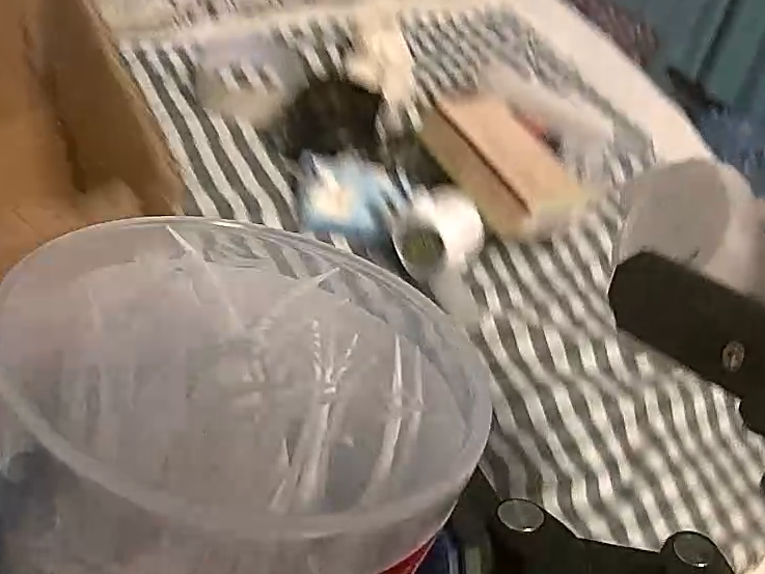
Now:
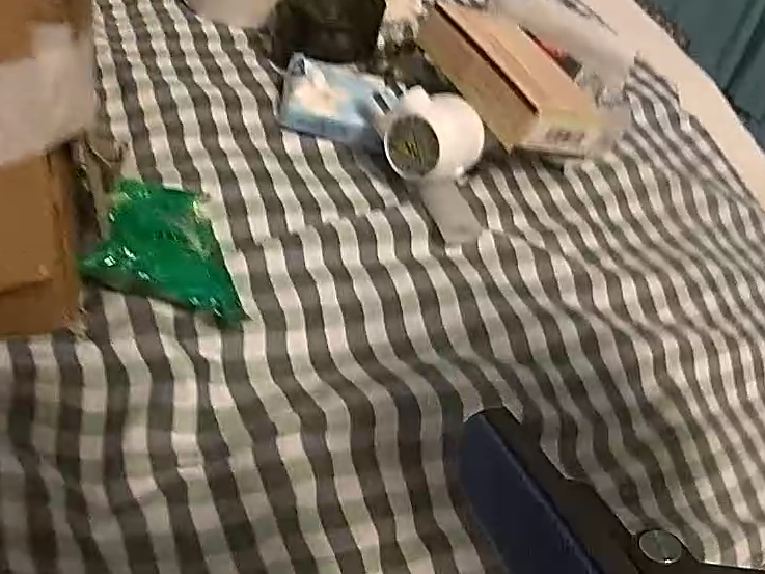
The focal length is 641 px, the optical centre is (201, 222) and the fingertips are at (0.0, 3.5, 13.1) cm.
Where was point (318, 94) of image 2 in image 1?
[331, 197]
